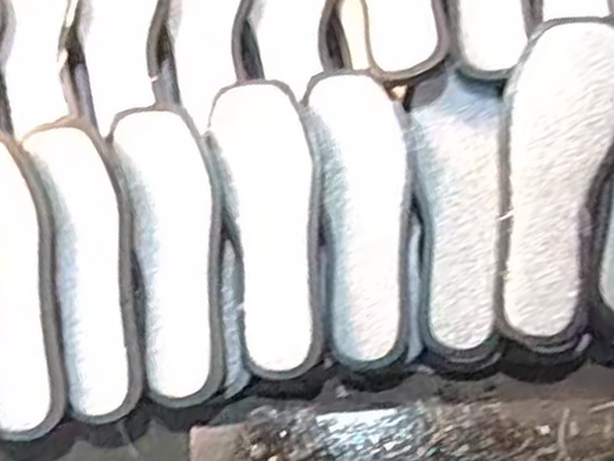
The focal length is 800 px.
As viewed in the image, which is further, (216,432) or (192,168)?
(192,168)

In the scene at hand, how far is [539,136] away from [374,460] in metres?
0.266

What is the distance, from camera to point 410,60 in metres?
0.625

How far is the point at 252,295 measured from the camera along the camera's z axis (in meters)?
0.600

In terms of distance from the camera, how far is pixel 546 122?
60.2 centimetres

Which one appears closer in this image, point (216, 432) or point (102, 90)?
point (216, 432)

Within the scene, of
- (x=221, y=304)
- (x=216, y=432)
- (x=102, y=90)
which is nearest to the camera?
(x=216, y=432)

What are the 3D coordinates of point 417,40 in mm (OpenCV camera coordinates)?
(84, -142, 630)

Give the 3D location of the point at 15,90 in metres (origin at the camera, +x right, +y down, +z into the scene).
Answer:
(-0.239, -0.113, 0.665)

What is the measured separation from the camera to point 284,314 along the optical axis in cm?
59.1

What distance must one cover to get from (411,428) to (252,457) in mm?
113

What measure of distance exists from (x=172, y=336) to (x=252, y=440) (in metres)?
0.101

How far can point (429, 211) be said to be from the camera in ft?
2.028

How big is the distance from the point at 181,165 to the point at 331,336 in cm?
17.4

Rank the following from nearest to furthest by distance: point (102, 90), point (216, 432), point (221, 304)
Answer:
point (216, 432) → point (221, 304) → point (102, 90)

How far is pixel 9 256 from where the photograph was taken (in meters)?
0.590

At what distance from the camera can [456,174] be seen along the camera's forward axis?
2.033 feet

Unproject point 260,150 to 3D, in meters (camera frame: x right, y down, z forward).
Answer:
(-0.036, -0.060, 0.623)

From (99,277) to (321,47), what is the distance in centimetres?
26.8

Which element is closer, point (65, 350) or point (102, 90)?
point (65, 350)

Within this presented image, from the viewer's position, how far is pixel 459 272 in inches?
23.61

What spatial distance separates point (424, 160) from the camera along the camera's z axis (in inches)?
24.75

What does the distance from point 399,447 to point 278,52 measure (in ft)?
1.153
